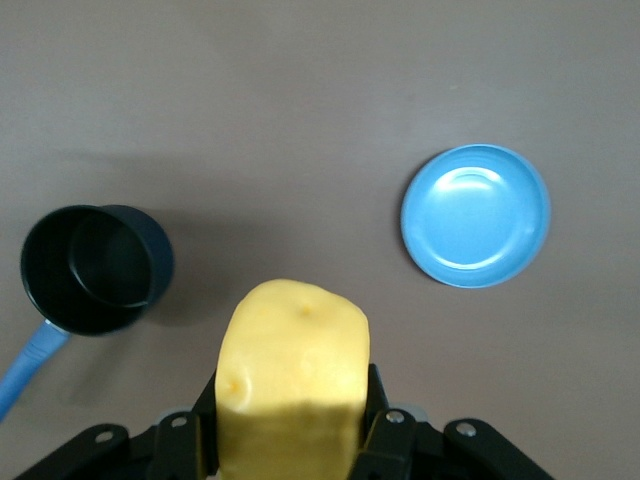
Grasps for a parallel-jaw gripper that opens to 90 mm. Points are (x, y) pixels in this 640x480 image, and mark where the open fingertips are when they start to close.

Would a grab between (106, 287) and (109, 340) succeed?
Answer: Yes

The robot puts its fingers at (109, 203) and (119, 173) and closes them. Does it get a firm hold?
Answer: No

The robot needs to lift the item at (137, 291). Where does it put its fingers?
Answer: [[108, 288], [129, 332]]

